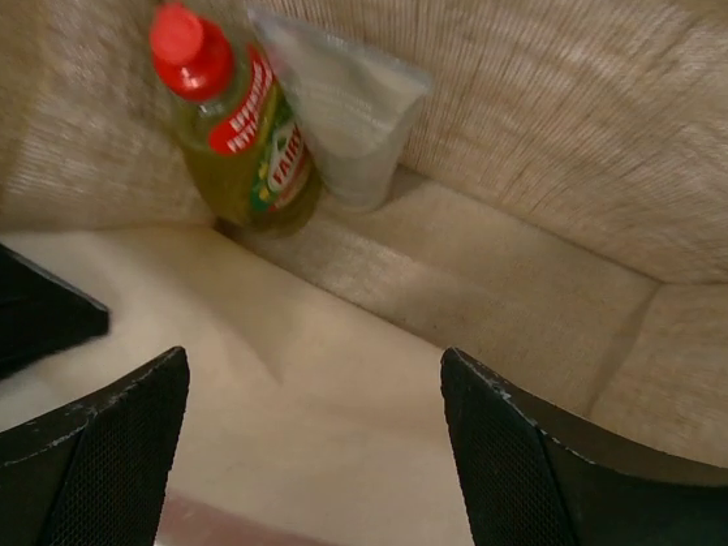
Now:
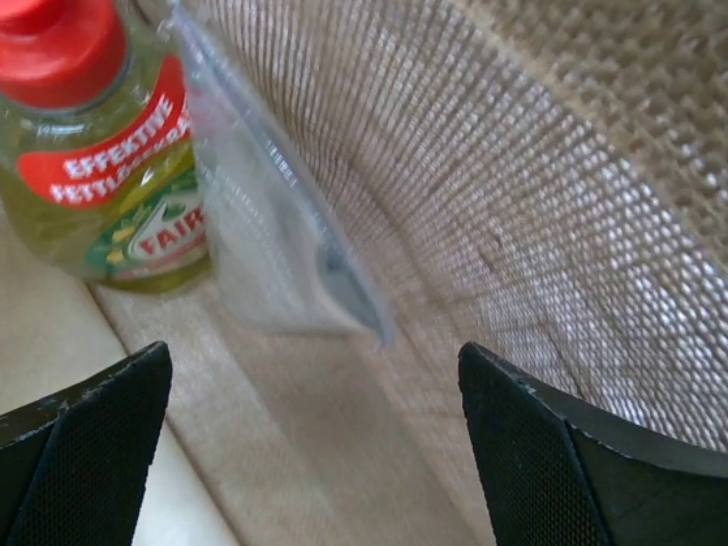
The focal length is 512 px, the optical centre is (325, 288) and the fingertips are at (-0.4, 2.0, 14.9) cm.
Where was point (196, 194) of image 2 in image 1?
[289, 121]
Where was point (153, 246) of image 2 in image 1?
[280, 177]
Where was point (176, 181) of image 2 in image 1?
[276, 119]
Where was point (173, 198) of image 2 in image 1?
[279, 132]
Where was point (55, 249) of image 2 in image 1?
[235, 199]
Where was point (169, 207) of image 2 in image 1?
[279, 140]
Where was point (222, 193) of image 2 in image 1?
[309, 94]
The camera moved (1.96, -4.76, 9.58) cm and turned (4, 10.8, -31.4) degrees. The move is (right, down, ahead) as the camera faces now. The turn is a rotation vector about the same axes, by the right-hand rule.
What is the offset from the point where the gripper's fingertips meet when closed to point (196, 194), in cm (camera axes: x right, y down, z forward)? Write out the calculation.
Match in image 1: (289, 121)
Lens distortion: small
Corrected for the turn = (289, 121) rotated by (-4, -10.8, 31.4) degrees = (280, 136)
Shift in x = 280 - 196 = 84 px
Pixels from centre = 280 - 325 = -45 px
Depth = (focal length · move right - pixels from centre · move ahead) / shift = (512 · 1.96 - (-45) · 9.58) / 84 = (1003.52 - (-431.1)) / 84 = 1434.62 / 84 = 17.1 cm
Right of the camera = (x - centre x) · depth / focal length = (196 - 325) · 17.1 / 512 = -4.3 cm
Down from the camera = (y - centre y) · depth / focal length = (194 - 288) · 17.1 / 512 = -3.1 cm
From the fingertips = (right, down, depth) - fingertips = (-4.3, -3.1, 17.1) - (-0.4, 2.0, 14.9) = (-3.9, -5.1, 2.2) cm
Between the fingers? no
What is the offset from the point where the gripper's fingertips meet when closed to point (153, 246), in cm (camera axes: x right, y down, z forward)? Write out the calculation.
Match in image 1: (280, 177)
Lens distortion: small
Corrected for the turn = (280, 177) rotated by (-4, -10.8, 31.4) degrees = (243, 177)
Shift in x = 243 - 153 = 90 px
Pixels from centre = 243 - 325 = -82 px
Depth = (focal length · move right - pixels from centre · move ahead) / shift = (512 · 1.96 - (-82) · 9.58) / 90 = (1003.52 - (-785.56)) / 90 = 1789.08 / 90 = 19.9 cm
Right of the camera = (x - centre x) · depth / focal length = (153 - 325) · 19.9 / 512 = -6.7 cm
Down from the camera = (y - centre y) · depth / focal length = (246 - 288) · 19.9 / 512 = -1.6 cm
From the fingertips = (right, down, depth) - fingertips = (-6.7, -1.6, 19.9) - (-0.4, 2.0, 14.9) = (-6.3, -3.6, 5.0) cm
Between the fingers? no
